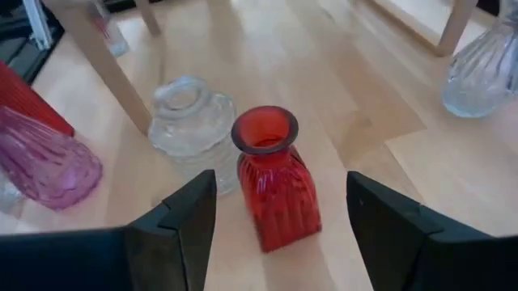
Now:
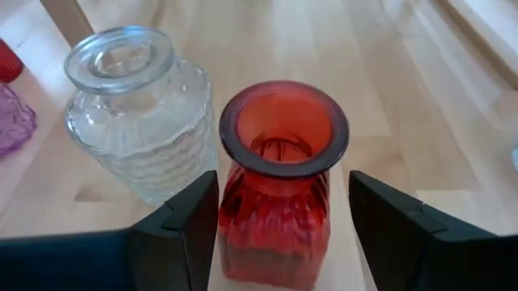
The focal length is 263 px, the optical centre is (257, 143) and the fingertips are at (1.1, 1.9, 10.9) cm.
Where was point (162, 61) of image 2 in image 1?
[206, 95]
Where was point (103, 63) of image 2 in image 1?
[172, 102]
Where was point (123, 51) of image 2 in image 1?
[182, 93]
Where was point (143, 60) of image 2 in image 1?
[194, 97]
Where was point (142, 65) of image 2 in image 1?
[194, 100]
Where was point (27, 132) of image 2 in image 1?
[99, 173]
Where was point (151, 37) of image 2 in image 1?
[195, 82]
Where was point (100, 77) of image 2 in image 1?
[172, 110]
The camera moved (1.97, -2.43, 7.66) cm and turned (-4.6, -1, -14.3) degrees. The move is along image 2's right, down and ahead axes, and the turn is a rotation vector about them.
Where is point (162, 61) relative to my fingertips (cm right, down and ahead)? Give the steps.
Match in image 1: (206, 95)
Lens distortion: small
Without the rotation = (206, 95) rotated by (4.6, 1, 14.3) degrees = (226, 62)
Disparity in x = 226 - 162 = 64 px
Pixels from centre = 226 - 257 = -31 px
Depth = (focal length · move right - pixels from centre · move ahead) / disparity = (263 · 1.97 - (-31) · 7.66) / 64 = (518.11 - (-237.46)) / 64 = 755.57 / 64 = 11.8 cm
Right of the camera = (x - centre x) · depth / focal length = (162 - 257) · 11.8 / 263 = -4.3 cm
Down from the camera = (y - centre y) · depth / focal length = (61 - 143) · 11.8 / 263 = -3.7 cm
Offset = (right, down, depth) - fingertips = (-4.3, -3.7, 11.8) - (1.1, 1.9, 10.9) = (-5.4, -5.6, 0.9) cm
Between the fingers? no
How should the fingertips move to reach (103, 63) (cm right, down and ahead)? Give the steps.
Match in image 1: (172, 102)
Lens distortion: small
Without the rotation = (172, 102) rotated by (4.6, 1, 14.3) degrees = (191, 61)
Disparity in x = 191 - 103 = 88 px
Pixels from centre = 191 - 257 = -66 px
Depth = (focal length · move right - pixels from centre · move ahead) / disparity = (263 · 1.97 - (-66) · 7.66) / 88 = (518.11 - (-505.56)) / 88 = 1023.67 / 88 = 11.6 cm
Right of the camera = (x - centre x) · depth / focal length = (103 - 257) · 11.6 / 263 = -6.8 cm
Down from the camera = (y - centre y) · depth / focal length = (63 - 143) · 11.6 / 263 = -3.5 cm
Offset = (right, down, depth) - fingertips = (-6.8, -3.5, 11.6) - (1.1, 1.9, 10.9) = (-7.9, -5.4, 0.7) cm
Between the fingers? no
